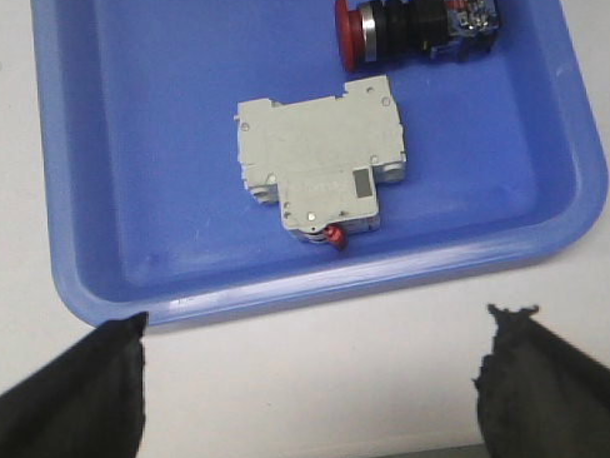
- the point at (15,309) observed depth: 13.2 inches
- depth reading for the point at (543,144): 11.6 inches
- the point at (564,277) depth (from camera): 11.6 inches
- the point at (539,93) z-depth: 11.5 inches
